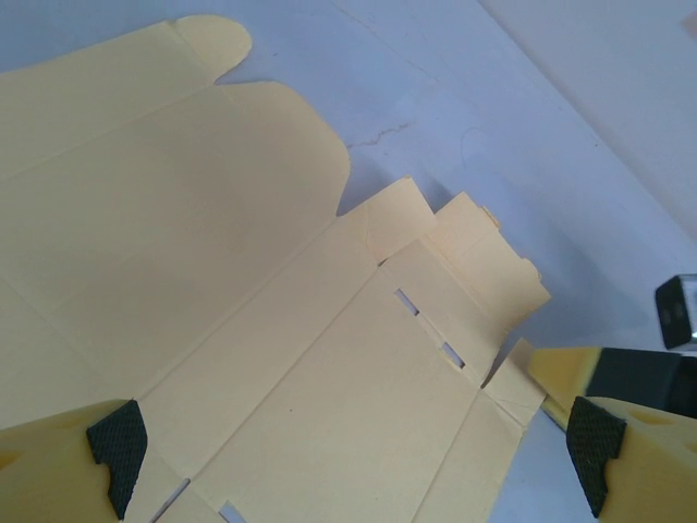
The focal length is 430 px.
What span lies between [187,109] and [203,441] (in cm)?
16.2

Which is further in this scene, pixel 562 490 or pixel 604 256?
pixel 604 256

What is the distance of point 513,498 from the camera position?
25.6cm

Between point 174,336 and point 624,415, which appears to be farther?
point 174,336

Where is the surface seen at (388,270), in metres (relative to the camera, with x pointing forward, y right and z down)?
(0.257, 0.023, 0.006)

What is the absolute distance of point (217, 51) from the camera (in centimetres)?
24.3

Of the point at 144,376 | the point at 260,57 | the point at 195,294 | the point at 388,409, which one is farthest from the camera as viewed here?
the point at 260,57

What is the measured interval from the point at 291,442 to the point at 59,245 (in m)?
0.130

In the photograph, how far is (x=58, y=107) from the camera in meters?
0.190

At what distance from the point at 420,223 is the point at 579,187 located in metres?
0.258

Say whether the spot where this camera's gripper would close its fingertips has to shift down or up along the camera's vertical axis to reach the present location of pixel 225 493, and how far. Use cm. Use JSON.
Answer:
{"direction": "down", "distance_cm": 6.2}

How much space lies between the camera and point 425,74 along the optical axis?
1.136 ft

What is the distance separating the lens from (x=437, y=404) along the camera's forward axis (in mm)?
246

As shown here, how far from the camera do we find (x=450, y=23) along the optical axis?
0.393 meters

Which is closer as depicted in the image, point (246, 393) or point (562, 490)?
point (246, 393)

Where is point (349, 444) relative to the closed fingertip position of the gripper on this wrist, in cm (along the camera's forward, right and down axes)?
(11.7, -0.2, 5.5)

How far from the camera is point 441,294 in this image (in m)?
0.275

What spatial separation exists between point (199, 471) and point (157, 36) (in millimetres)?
218

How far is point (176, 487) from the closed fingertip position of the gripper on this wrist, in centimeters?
11.6

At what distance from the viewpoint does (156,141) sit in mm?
208

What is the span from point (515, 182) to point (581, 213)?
9.3cm

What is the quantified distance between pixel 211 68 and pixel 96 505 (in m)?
0.223

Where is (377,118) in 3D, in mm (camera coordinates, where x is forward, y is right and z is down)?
(300, 20, -100)

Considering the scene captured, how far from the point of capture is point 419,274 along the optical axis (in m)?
0.271

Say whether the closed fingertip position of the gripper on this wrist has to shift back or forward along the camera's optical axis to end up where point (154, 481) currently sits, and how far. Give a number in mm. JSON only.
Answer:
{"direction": "forward", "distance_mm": 71}

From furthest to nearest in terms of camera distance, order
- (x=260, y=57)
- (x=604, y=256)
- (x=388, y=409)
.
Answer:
(x=604, y=256) → (x=260, y=57) → (x=388, y=409)

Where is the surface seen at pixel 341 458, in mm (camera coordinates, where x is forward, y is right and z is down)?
(206, -4, 95)
